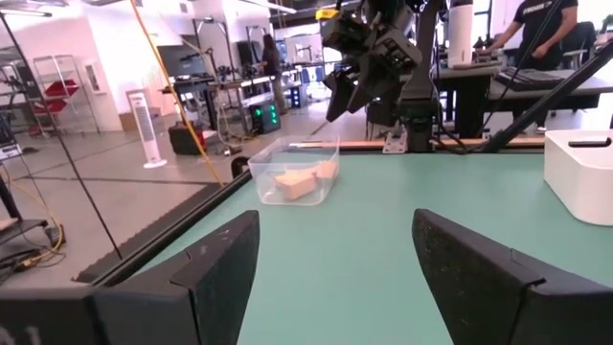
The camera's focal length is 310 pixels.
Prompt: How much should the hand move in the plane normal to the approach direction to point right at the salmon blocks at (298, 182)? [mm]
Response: Move the gripper 30 millimetres to the left and 138 millimetres down.

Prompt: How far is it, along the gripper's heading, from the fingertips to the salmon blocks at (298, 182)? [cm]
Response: Around 40.0 centimetres forward.

